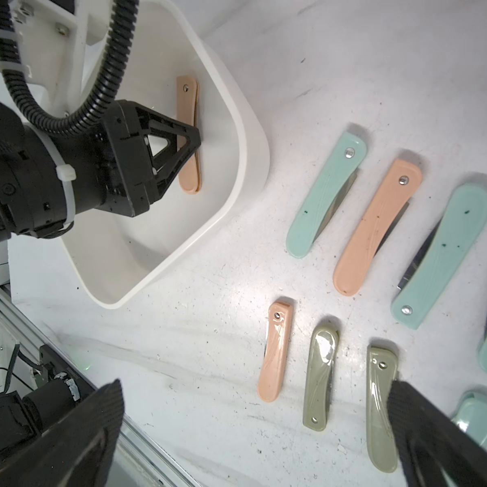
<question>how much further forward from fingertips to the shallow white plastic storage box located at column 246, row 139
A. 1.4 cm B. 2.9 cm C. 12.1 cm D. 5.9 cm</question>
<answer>C. 12.1 cm</answer>
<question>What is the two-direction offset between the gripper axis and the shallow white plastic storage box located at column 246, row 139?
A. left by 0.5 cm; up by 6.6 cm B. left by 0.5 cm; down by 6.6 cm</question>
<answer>A. left by 0.5 cm; up by 6.6 cm</answer>
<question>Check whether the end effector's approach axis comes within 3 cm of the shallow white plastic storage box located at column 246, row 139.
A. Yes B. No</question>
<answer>B. No</answer>
